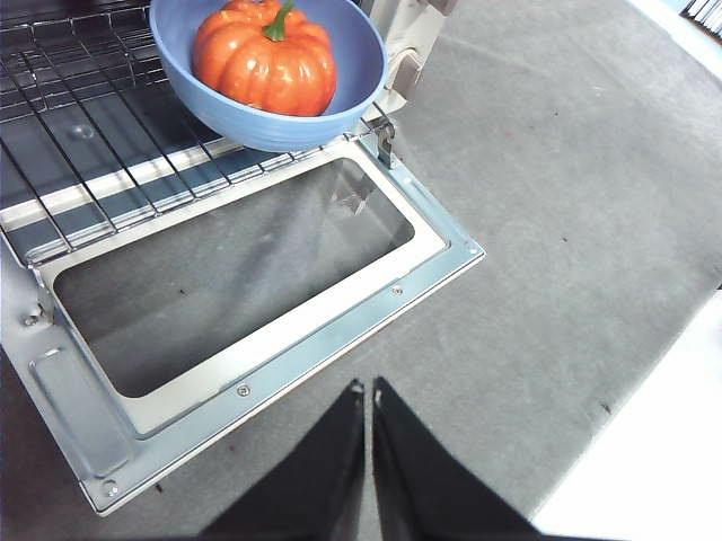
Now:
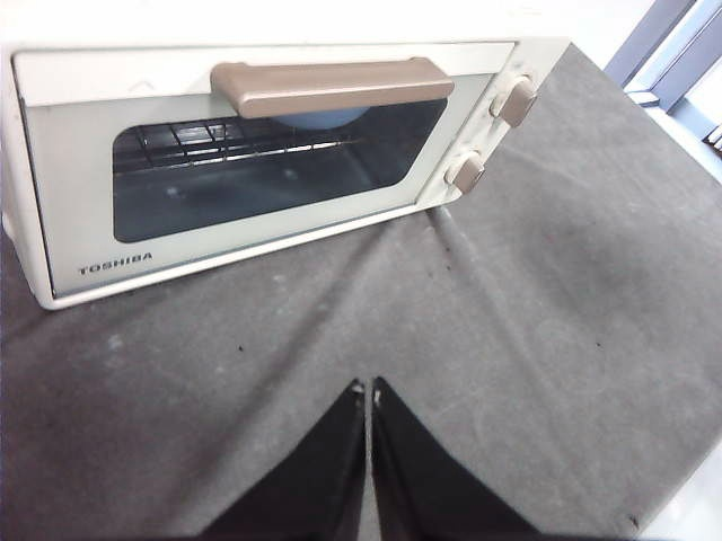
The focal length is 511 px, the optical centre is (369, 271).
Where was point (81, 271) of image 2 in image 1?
out of view
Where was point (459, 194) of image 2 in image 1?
[403, 100]
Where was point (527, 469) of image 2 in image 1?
[494, 372]
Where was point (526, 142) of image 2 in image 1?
[479, 34]
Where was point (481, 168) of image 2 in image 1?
[418, 67]
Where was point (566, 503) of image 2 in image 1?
[536, 399]
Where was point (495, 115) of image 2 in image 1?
[424, 2]
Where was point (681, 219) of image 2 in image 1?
[650, 98]
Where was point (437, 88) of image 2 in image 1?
out of view
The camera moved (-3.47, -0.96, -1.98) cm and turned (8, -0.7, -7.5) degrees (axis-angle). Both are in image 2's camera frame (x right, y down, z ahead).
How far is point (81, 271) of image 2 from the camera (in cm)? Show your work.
In image 1: out of view, so can't triangulate
Depth by eye ≈ 29.7 cm
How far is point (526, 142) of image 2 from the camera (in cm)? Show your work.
In image 1: (479, 34)
Lens distortion: small
Corrected for the turn = (479, 34) rotated by (-8, 0.7, 7.5) degrees = (504, 131)
Disparity in x = 504 - 526 = -22 px
Pixels from centre = 504 - 369 = 135 px
Depth = (focal length × move right - pixels from centre × move ahead) / disparity = (511 × (-3.47) - 135 × (-1.98)) / (-22) = (-1773.17 - (-267.3)) / (-22) = -1505.87 / (-22) = 68.4 cm
